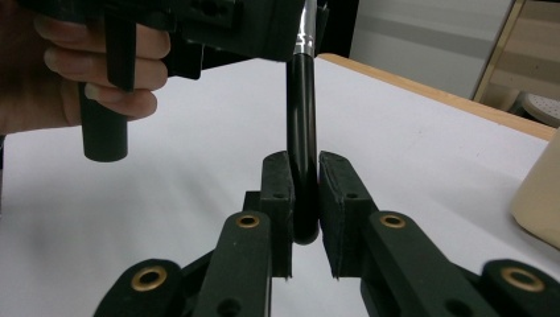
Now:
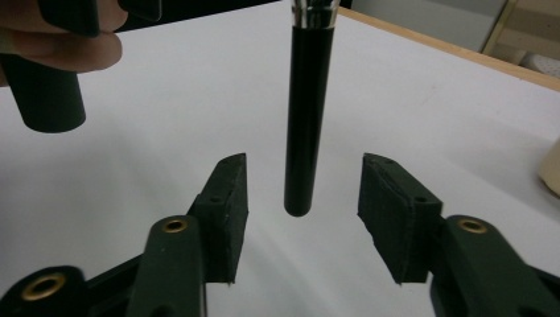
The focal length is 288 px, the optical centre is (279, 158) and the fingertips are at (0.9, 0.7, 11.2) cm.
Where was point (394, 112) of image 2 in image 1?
[384, 156]
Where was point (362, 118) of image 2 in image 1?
[356, 160]
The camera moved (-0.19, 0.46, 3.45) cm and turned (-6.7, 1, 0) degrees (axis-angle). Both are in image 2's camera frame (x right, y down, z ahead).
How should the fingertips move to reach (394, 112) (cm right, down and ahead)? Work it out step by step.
Match in image 1: (384, 156)
Lens distortion: small
Without the rotation = (384, 156) rotated by (6.7, -1, 0) degrees = (379, 122)
Shift in x = 379 − 394 = -15 px
Pixels from centre = 379 − 279 = 100 px
Depth = (focal length × move right − pixels from centre × move ahead) ÷ shift = (288 × (-0.19) − 100 × 3.45) ÷ (-15) = (-54.72 − 345) ÷ (-15) = -399.72 ÷ (-15) = 26.6 cm
Right of the camera = (x − centre x) × depth ÷ focal length = (394 − 279) × 26.6 ÷ 288 = 10.6 cm
Down from the camera = (y − centre y) × depth ÷ focal length = (112 − 158) × 26.6 ÷ 288 = -4.2 cm
From the fingertips = (right, down, depth) − fingertips = (10.6, -4.2, 26.6) − (0.9, 0.7, 11.2) = (9.7, -4.9, 15.4) cm
Between the fingers? no
